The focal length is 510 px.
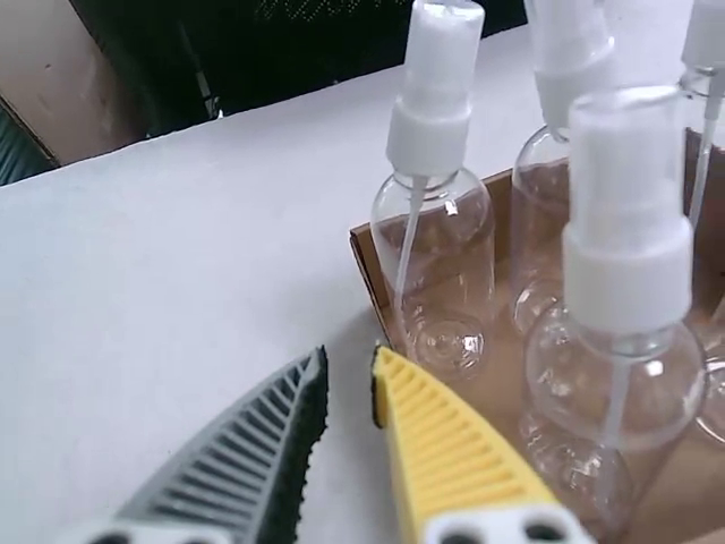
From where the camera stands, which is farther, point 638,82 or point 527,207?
point 638,82

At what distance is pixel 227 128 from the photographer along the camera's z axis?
0.39 metres

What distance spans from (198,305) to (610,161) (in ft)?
0.78

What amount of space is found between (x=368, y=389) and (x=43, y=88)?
0.92 m

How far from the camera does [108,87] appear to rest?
42.89 inches

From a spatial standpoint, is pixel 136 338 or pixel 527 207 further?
pixel 136 338

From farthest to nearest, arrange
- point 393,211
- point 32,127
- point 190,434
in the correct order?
1. point 32,127
2. point 190,434
3. point 393,211

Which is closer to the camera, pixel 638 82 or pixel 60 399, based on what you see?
pixel 60 399

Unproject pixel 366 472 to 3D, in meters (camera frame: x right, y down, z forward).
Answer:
(0.001, 0.078, 0.203)

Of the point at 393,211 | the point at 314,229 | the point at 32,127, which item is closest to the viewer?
the point at 393,211

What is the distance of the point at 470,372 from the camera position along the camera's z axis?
8.78 inches

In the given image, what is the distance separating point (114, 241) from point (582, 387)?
0.31 meters

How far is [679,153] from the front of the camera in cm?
8.6

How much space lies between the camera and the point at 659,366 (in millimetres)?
107

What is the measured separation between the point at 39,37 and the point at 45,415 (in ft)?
2.96

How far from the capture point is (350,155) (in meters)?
0.34

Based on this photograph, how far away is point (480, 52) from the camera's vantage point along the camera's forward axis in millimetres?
386

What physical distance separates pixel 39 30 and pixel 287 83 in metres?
0.66

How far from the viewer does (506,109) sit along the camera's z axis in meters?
0.34

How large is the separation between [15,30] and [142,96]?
426 mm

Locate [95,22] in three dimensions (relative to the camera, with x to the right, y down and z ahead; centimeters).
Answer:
(-58.9, -55.0, 112.2)

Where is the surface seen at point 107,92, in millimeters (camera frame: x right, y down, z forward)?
(-540, -380, 1077)

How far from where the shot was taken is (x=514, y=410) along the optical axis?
0.686ft
